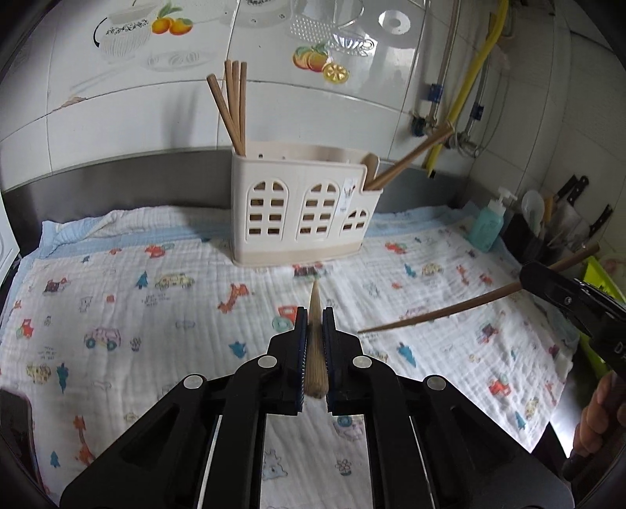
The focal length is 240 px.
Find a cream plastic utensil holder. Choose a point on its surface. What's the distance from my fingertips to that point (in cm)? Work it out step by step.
Where the fingertips would meet: pixel (315, 316), depth ≈ 13.1 cm
Cream plastic utensil holder: pixel (301, 202), depth ≈ 26.4 cm
Ahead = object depth − fingertip depth = 26.4 − 13.1 = 13.3 cm
Right of the fingertips ≈ -1.6 cm
Down from the fingertips ≈ -9.1 cm
Straight-line distance = √(ahead² + right² + down²) = √(13.3² + (-1.6)² + (-9.1)²) = 16.2 cm
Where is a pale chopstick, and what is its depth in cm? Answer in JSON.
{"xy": [211, 80], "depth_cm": 13.9}
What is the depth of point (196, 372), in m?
0.177
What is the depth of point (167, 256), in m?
0.277
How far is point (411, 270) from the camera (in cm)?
35.9
